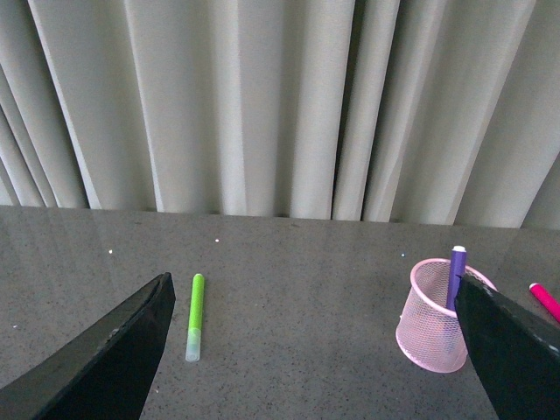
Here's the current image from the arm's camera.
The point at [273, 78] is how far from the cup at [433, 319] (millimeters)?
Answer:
Just about 407 mm.
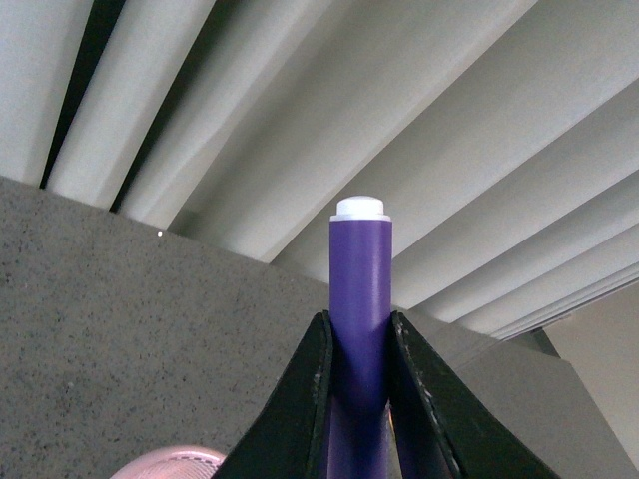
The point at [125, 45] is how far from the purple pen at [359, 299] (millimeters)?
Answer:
Just about 258 mm.
